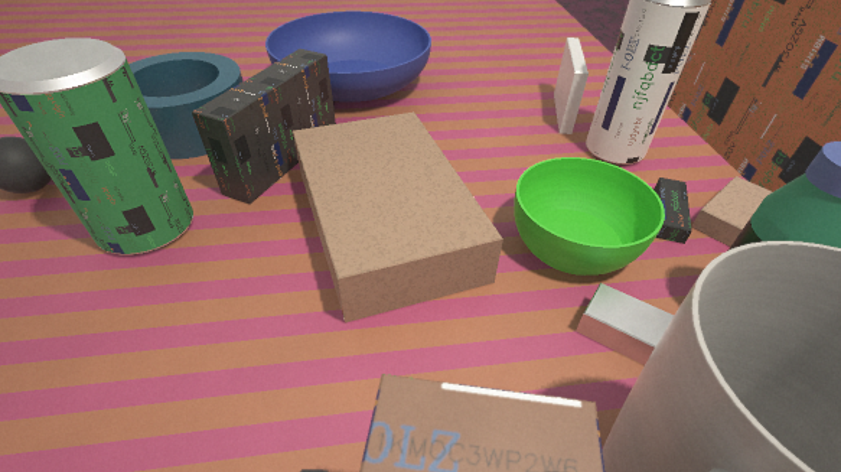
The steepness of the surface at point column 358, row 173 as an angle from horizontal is 0°.
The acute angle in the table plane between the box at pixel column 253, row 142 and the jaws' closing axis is 67°.
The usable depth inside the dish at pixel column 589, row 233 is 3.8cm.
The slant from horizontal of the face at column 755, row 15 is 90°.
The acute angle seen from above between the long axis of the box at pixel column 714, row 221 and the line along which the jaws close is 44°.
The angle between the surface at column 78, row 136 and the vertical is 0°.
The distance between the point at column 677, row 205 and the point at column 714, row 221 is 2.7cm.
